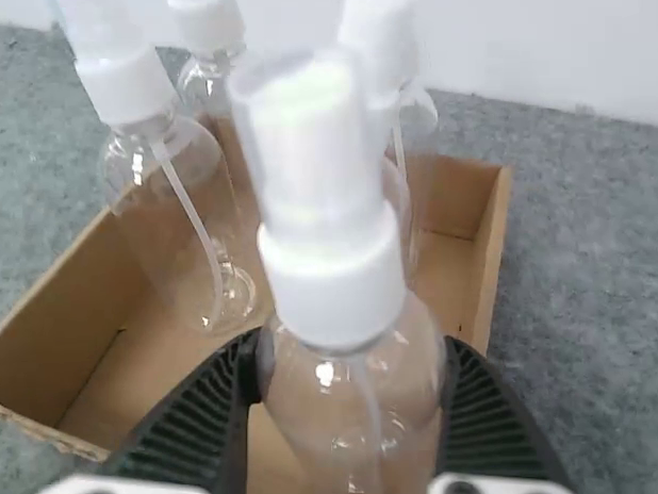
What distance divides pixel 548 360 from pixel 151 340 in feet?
0.67

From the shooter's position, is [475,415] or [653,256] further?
[653,256]

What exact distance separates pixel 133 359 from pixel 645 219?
0.31 m

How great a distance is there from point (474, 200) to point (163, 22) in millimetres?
365

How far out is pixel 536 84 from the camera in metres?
0.39

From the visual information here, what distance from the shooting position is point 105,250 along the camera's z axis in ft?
0.78

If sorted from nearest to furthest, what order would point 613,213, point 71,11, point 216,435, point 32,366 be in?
point 216,435, point 71,11, point 32,366, point 613,213

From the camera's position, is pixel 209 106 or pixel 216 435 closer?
pixel 216 435

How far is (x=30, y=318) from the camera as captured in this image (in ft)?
0.67

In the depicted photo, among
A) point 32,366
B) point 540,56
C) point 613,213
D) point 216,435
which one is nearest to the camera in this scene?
point 216,435

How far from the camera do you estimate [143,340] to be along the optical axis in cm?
25.7

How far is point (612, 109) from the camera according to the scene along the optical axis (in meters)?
0.38

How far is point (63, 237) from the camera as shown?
0.33m

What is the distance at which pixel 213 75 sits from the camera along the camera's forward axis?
21.4cm

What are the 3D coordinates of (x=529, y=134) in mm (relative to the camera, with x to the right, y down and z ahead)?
(148, -83, 350)

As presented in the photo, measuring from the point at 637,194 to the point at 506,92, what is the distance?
0.14m

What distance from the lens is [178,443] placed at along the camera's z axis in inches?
3.43

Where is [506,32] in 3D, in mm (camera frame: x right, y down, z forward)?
(136, -165, 367)

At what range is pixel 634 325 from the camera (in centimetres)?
24.9

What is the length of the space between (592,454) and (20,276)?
33.9 cm

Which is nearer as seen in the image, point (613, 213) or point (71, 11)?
point (71, 11)

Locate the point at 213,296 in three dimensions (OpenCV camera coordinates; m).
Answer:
(-0.058, 0.025, 0.241)

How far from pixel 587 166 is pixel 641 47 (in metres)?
0.10
